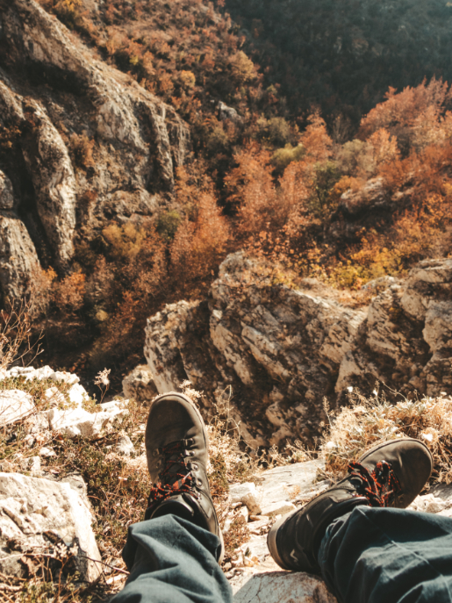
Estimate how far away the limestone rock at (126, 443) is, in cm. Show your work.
Opposite edges: (119, 437), (129, 455)
Actual span ≈ 17.5 cm
Span in pixels = √((129 - 119)² + (455 - 437)²) = 21 px
Focal length ≈ 310 px
Distance = focal length × actual span / span in pixels = 310 × 17.5 / 21 = 258.3 cm
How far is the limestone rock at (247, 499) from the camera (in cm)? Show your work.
Opposite edges: (229, 498), (262, 498)
Actual span ≈ 27.4 cm
Span in pixels = 262 - 229 = 33 px
Distance = focal length × actual span / span in pixels = 310 × 27.4 / 33 = 257.4 cm
